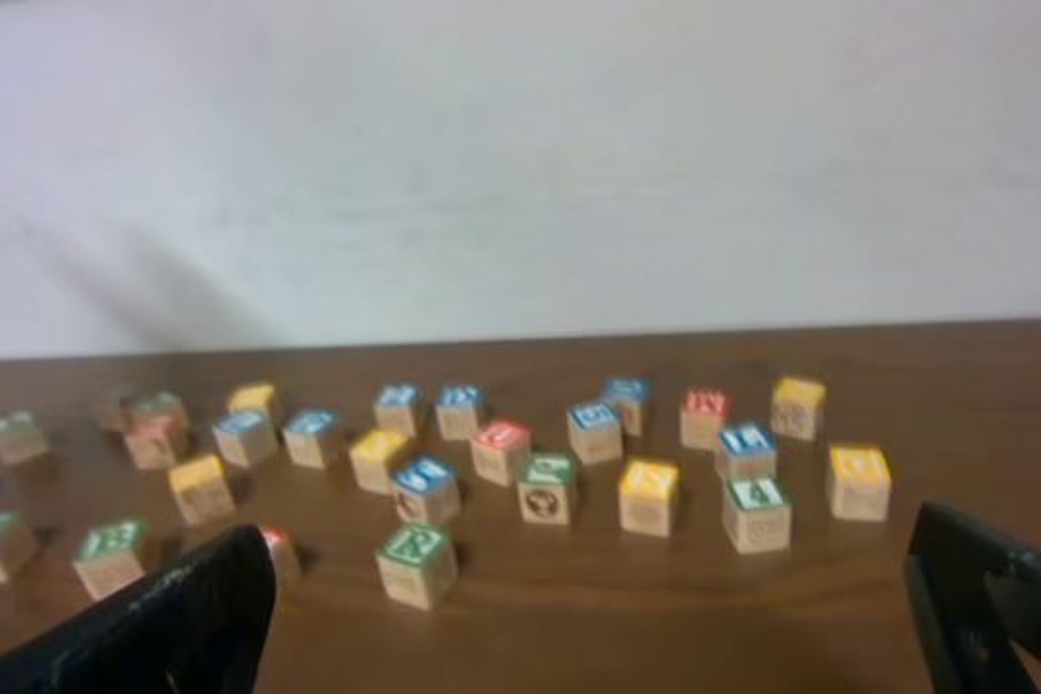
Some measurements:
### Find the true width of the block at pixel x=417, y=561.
4.1 centimetres.

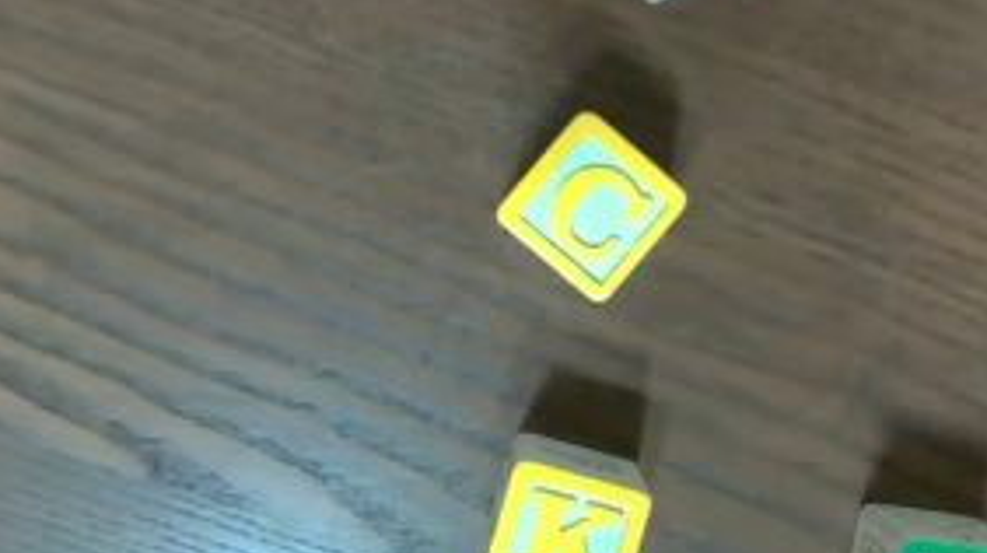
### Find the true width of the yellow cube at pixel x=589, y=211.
2.9 centimetres.

